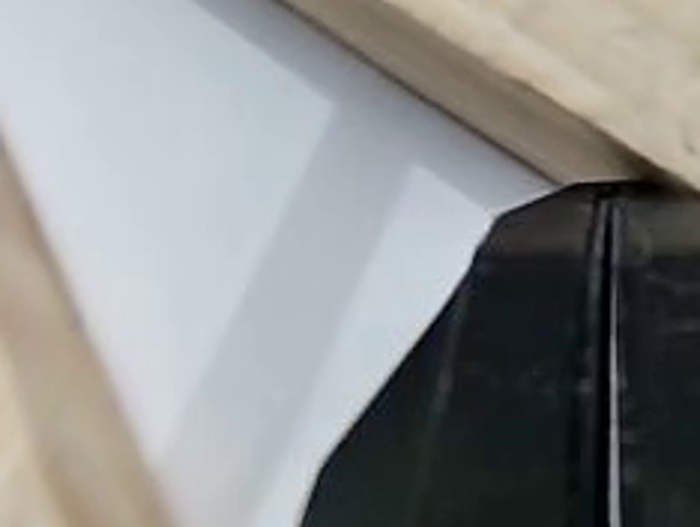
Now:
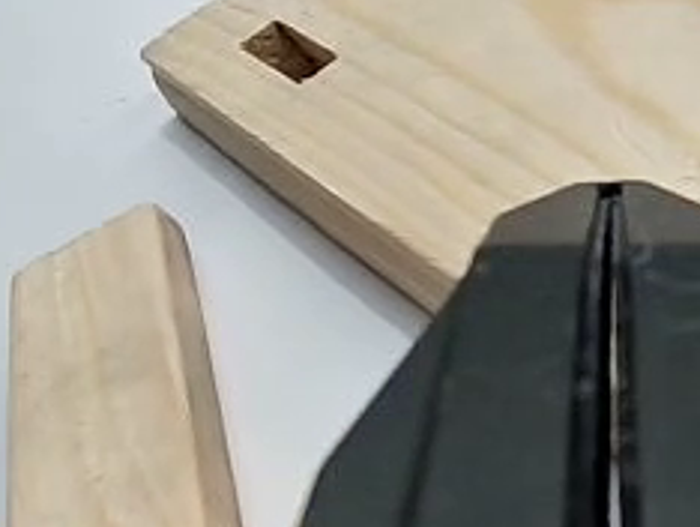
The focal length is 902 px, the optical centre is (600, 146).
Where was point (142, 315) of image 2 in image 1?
out of view
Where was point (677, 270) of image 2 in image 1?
on the gripper
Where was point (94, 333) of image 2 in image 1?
out of view
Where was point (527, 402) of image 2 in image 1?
on the gripper
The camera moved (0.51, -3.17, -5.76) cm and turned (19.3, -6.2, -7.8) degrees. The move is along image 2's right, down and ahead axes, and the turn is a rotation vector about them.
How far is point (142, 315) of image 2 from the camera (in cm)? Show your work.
Match in image 1: out of view, so can't triangulate
Depth ~ 19.9 cm
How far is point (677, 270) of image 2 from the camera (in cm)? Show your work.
Match in image 1: it moves with the camera, so can't triangulate
Depth ~ 7.7 cm
